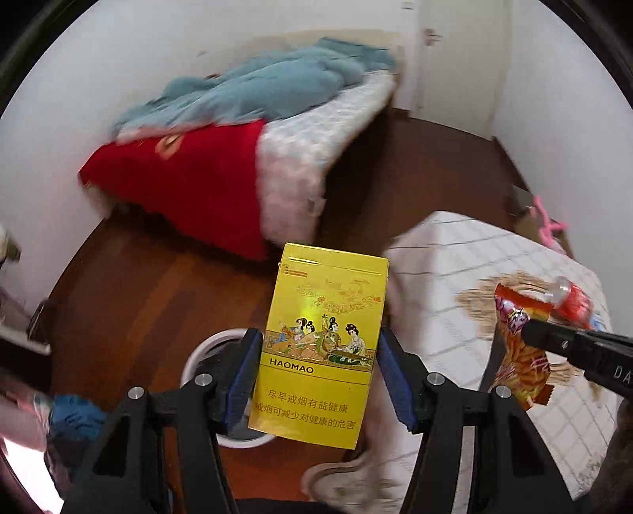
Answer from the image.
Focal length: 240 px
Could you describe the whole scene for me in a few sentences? A black gripper holds a yellow box printed with figures in traditional dress above a dark reddish-brown wooden floor. Behind it is a bed with a rumpled blue blanket and a red cover, near a pale door and white walls. To the right, a table with a light quilted-looking cover holds a shiny snack-style packet and a clear container with a red part.
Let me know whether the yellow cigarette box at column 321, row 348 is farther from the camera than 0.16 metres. No.
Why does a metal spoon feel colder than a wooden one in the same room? Metal conducts heat away from your hand faster than wood does.
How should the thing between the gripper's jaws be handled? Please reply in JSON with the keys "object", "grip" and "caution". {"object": "yellow cardboard box", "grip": "hold it lightly by its two opposite sides", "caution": "avoid squeezing hard, since thin cardboard can crush"}
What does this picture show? A black two-fingered gripper is holding a yellow box in a bedroom with a bed, a wooden floor and a covered table.
